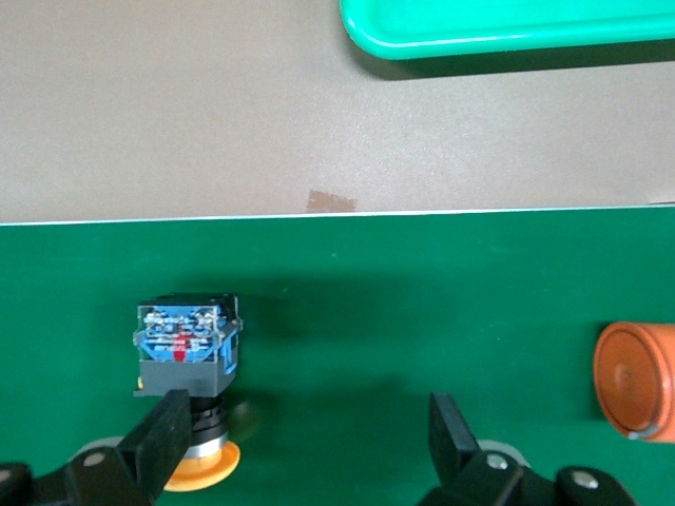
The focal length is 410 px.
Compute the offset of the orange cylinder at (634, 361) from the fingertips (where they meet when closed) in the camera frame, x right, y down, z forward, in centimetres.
12.5, -1.8, -0.7

